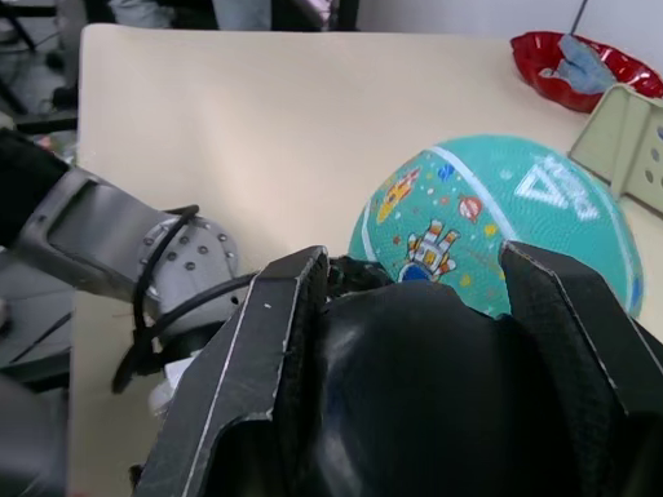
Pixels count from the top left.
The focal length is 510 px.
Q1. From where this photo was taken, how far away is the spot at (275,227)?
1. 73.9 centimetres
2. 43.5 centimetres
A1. 2

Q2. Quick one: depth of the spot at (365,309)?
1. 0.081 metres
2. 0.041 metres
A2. 1

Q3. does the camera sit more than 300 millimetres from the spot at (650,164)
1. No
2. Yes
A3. 2

